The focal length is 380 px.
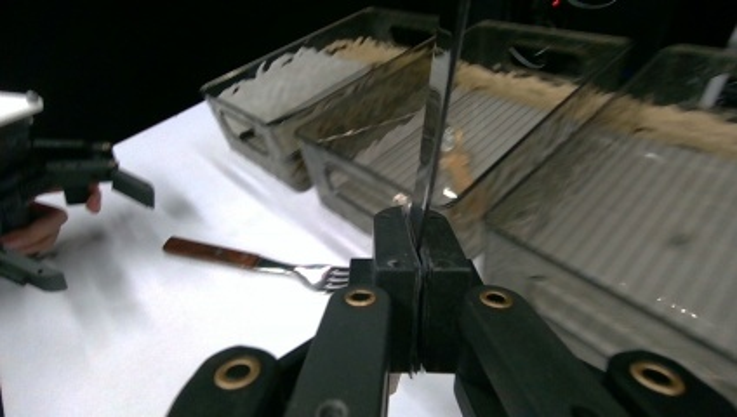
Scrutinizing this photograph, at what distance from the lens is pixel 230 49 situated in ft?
3.612

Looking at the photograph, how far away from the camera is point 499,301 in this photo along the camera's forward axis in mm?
71

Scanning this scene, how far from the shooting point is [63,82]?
883 millimetres

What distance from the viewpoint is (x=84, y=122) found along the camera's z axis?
93.7 cm

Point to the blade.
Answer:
(433, 131)

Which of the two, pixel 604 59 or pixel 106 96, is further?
pixel 106 96

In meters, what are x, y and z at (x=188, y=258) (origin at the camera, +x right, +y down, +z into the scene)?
(-0.158, 0.044, 0.331)

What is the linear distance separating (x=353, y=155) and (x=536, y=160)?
16.7 cm

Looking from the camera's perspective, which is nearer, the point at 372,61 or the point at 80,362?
the point at 80,362

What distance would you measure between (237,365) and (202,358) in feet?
0.771

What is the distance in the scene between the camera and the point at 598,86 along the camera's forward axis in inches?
12.11

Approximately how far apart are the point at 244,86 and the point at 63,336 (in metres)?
0.300

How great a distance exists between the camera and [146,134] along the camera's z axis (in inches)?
20.55

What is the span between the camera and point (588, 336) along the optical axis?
0.188 meters

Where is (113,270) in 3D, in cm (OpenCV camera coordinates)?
(-22.9, 5.6, 33.8)

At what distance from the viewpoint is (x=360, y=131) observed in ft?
1.196

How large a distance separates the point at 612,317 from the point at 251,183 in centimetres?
33.5
